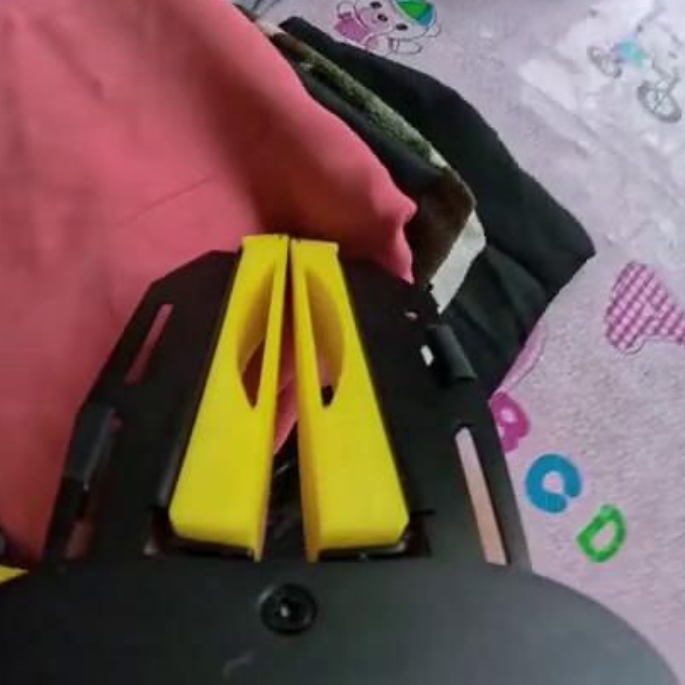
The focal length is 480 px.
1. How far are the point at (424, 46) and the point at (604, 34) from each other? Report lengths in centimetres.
22.3 cm
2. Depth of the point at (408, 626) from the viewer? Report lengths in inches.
Close to 2.0 in.
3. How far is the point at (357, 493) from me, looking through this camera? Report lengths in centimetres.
The point at (357, 493) sits about 7.0 cm away.
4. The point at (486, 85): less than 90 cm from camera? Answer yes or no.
Yes.
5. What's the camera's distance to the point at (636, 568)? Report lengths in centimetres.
Somewhere near 30.8 cm.
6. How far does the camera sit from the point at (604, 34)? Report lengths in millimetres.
It's 428 mm away.
